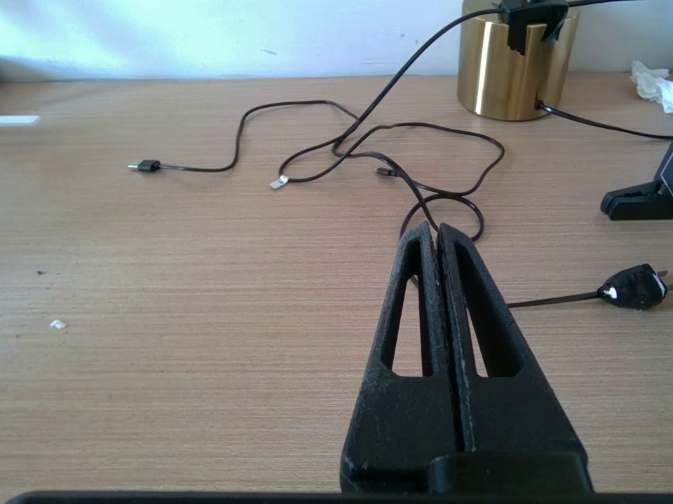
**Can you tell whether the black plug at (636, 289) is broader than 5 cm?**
no

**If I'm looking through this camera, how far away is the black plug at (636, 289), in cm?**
32.1 cm, roughly.

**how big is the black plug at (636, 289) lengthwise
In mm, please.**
47 mm end to end.

